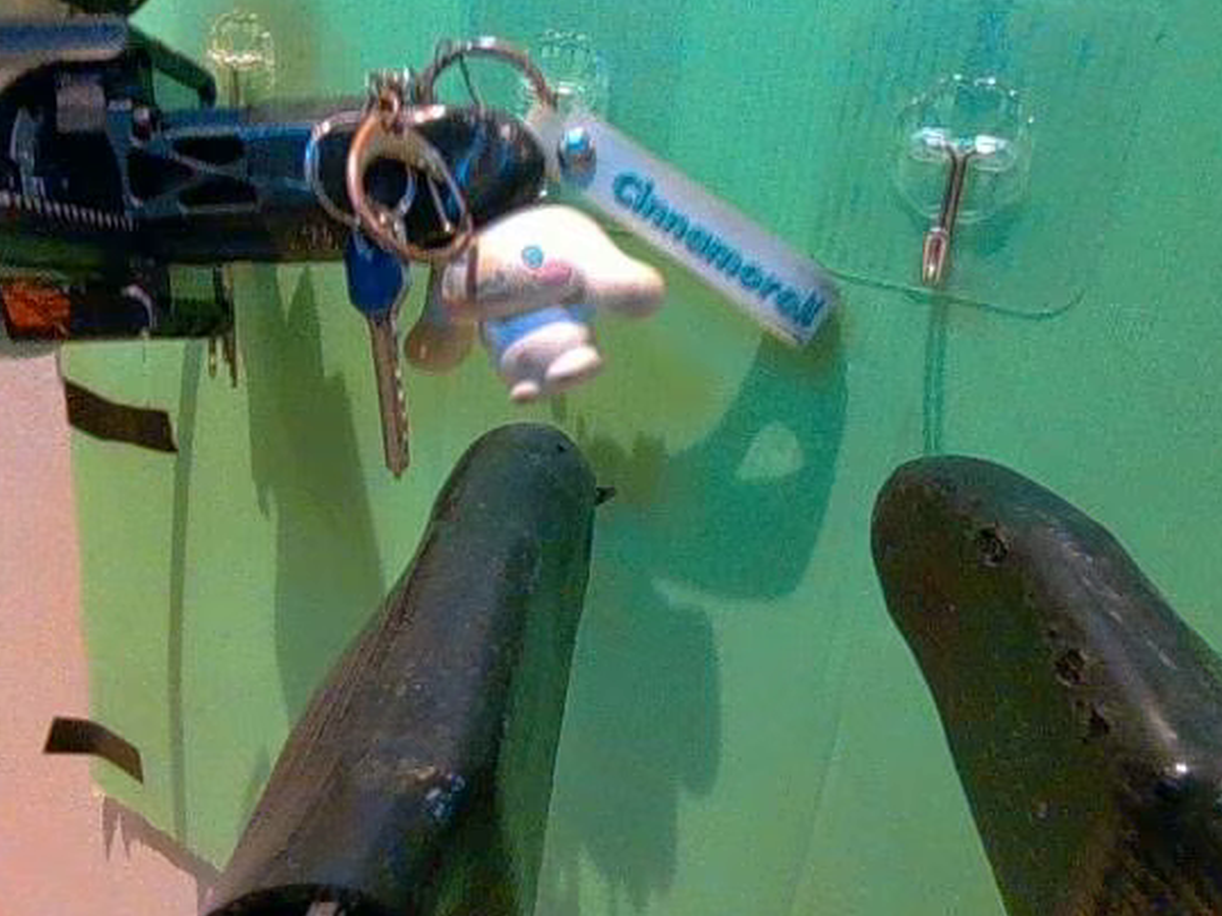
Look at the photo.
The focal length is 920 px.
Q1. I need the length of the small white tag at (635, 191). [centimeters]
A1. 7.0

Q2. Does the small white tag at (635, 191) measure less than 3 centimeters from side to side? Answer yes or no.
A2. Yes

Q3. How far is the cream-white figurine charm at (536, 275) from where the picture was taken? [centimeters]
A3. 16.8

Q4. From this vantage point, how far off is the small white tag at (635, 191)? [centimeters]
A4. 17.8

